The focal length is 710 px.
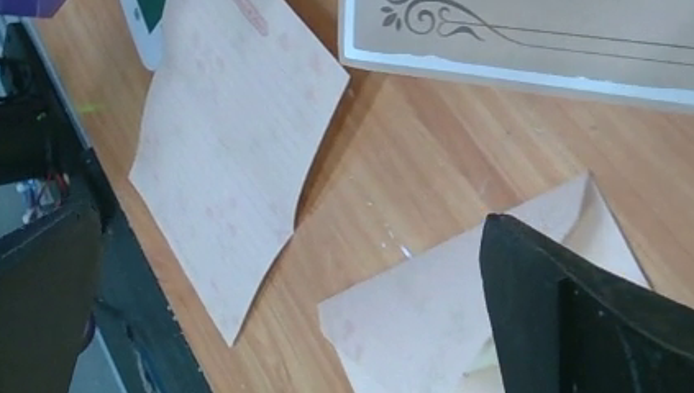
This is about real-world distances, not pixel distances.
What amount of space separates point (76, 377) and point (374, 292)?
42.4 centimetres

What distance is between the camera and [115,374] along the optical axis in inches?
21.84

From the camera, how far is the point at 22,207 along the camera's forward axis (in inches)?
25.37

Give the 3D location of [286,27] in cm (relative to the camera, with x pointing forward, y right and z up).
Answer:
(29.4, -2.6, 7.2)

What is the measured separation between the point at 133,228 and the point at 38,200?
6.45 inches

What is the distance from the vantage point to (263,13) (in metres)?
0.306

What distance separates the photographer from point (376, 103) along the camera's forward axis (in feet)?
0.939

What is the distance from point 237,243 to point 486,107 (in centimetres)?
17.9

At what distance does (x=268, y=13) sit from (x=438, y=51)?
118 millimetres

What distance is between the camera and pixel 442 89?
0.260m

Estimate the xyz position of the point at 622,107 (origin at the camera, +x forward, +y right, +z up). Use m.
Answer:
(0.212, 0.082, 0.027)

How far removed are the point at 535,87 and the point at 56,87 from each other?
17.16 inches

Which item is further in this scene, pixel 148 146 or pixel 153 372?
pixel 153 372

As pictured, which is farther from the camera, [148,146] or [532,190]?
[148,146]

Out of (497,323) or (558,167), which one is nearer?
(497,323)

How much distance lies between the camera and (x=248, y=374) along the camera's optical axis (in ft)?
1.343

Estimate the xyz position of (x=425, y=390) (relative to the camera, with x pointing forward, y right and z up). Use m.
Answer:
(0.303, 0.032, -0.080)

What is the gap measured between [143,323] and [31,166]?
5.81 inches

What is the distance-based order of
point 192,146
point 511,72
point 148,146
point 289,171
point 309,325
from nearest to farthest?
point 511,72
point 289,171
point 309,325
point 192,146
point 148,146

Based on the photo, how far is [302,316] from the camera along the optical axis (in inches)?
14.10

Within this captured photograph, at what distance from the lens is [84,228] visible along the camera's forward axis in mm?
137

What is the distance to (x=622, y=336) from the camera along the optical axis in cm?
8.2

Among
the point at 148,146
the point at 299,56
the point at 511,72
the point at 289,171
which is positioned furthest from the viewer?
the point at 148,146
